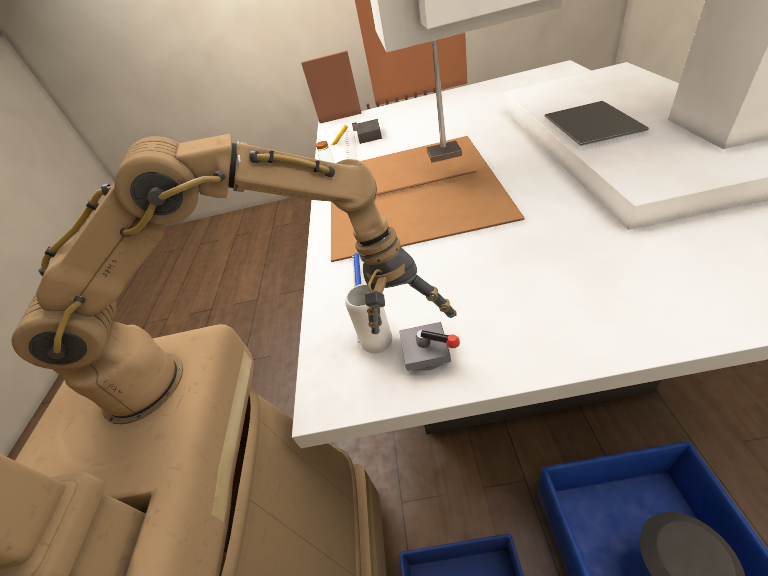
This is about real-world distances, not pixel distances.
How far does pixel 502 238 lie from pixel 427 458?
849 millimetres

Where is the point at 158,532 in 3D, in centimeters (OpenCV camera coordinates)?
(-25.1, 27.2, 41.9)

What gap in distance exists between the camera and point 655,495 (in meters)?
1.140

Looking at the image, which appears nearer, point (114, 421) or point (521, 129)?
point (114, 421)

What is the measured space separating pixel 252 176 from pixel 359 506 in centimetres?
99.9

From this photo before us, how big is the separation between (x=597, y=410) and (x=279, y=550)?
3.951ft

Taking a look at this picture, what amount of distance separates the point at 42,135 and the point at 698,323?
128.20 inches

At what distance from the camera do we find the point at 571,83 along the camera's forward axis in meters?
1.475

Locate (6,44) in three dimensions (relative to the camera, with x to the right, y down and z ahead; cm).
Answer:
(-218.7, -141.1, 217.9)

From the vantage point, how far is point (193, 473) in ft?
1.574

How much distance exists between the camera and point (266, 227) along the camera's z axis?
2773 millimetres

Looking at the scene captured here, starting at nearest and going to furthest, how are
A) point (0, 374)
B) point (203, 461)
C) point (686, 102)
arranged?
point (203, 461) < point (686, 102) < point (0, 374)

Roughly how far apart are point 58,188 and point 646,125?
304.1cm

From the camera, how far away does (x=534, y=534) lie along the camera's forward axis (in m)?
1.141

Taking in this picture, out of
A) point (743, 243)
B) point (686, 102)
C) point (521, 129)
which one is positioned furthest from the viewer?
point (521, 129)

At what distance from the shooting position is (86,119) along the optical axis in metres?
2.512

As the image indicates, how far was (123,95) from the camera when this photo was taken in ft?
8.002

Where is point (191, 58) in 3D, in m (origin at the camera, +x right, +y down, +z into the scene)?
(-1.198, -1.428, 2.340)

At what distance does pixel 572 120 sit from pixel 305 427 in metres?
1.227

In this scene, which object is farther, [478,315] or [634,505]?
[634,505]

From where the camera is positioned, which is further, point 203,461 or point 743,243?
point 743,243

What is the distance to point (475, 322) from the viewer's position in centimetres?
81.4

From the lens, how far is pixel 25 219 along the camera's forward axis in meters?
2.069
